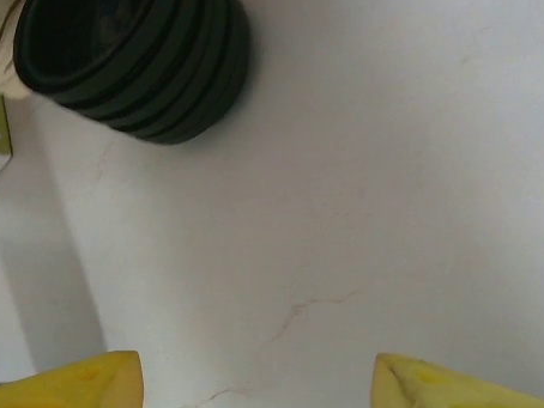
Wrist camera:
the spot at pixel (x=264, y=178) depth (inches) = 8.6
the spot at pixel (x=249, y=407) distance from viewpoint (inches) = 7.9
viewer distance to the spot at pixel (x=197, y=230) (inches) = 9.3
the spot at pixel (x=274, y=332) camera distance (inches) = 7.9
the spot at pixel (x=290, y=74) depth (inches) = 8.7
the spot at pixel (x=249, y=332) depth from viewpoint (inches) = 8.2
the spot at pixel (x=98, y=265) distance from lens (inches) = 10.9
